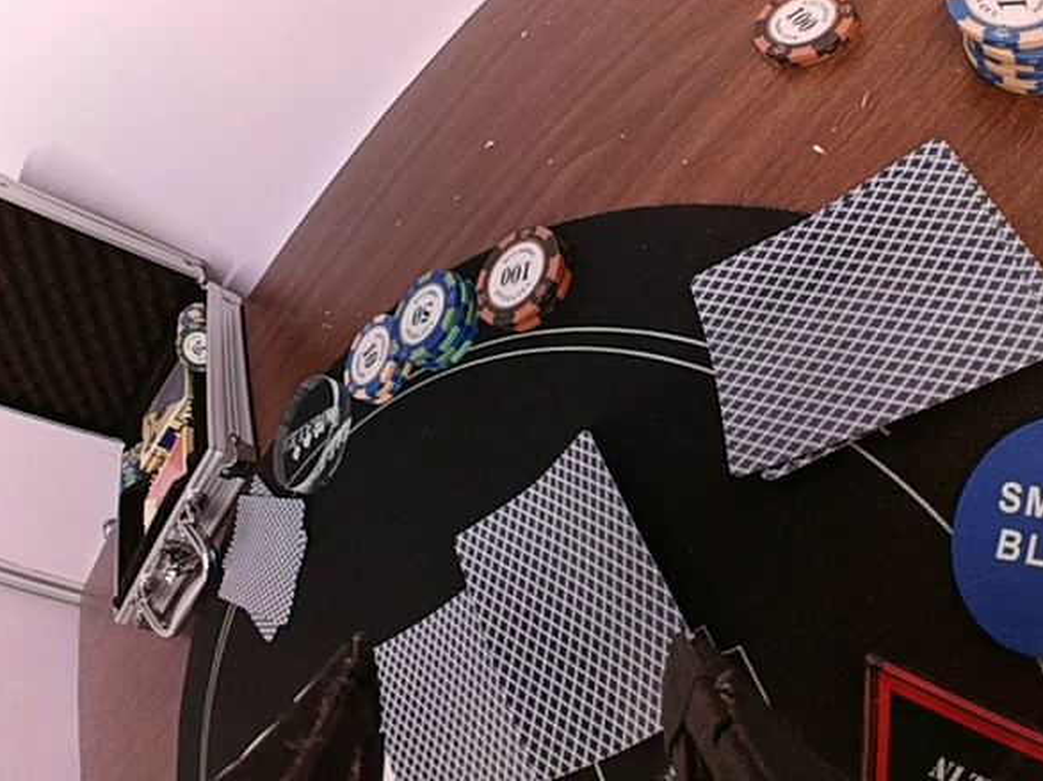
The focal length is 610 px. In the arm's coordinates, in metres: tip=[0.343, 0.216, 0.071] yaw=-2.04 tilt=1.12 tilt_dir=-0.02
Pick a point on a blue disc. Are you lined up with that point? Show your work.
Blue disc: at (1015, 522)
Where the gripper would land if lowered straight down: (689, 662)
Error right in the picture ≈ 0.081 m
Error up in the picture ≈ 0.015 m
Picture right, in the arm's axes = (cos(yaw), sin(yaw)) = (cos(-2.04), sin(-2.04)) = (-0.452, -0.892)
Picture up, in the arm's axes = (-sin(yaw), cos(yaw)) = (0.892, -0.452)
Move = error right × picture right + error up × picture up = 0.081 × (-0.452, -0.892) + 0.015 × (0.892, -0.452) = (-0.023, -0.079) m
New position = tip + move = (0.343, 0.216) + (-0.023, -0.079) = (0.320, 0.137) m
Distance to move = √((-0.023)² + (-0.079)²) = 0.082 m
Lined up (within 0.02 m)? 0.082 ≥ 0.02, so no
